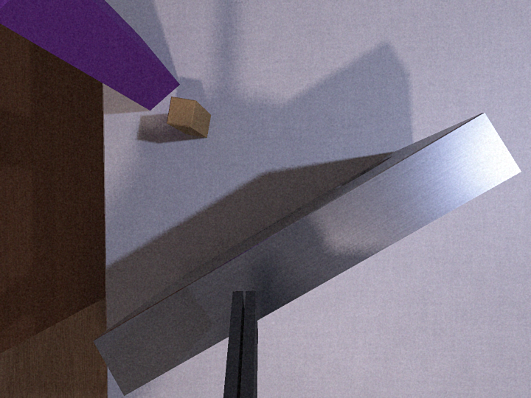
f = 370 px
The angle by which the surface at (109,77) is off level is 90°.
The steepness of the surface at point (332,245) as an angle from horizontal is 0°.
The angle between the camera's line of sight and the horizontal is 85°.
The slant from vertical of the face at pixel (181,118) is 90°.
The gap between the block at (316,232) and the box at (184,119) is 3.6 inches.
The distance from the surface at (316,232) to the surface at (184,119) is 5.9 inches.
